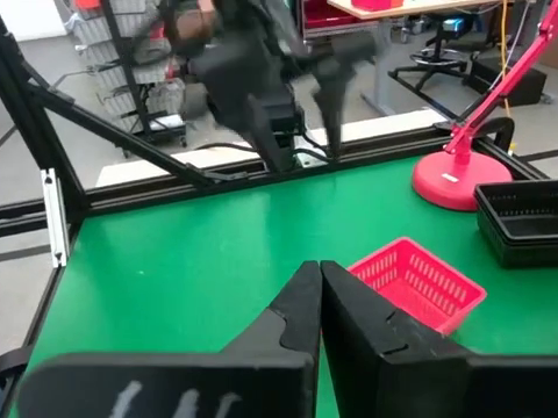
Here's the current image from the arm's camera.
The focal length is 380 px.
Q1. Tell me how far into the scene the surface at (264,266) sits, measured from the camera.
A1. 0.500 m

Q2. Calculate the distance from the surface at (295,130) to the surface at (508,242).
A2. 0.352 m

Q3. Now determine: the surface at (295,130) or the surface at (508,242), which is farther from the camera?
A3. the surface at (295,130)

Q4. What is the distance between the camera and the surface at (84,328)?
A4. 0.447 m

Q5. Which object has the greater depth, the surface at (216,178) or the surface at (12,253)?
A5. the surface at (12,253)

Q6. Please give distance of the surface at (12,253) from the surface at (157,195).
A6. 1.647 m

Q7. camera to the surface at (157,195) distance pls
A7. 0.640 m

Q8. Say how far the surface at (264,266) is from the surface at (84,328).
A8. 0.230 m

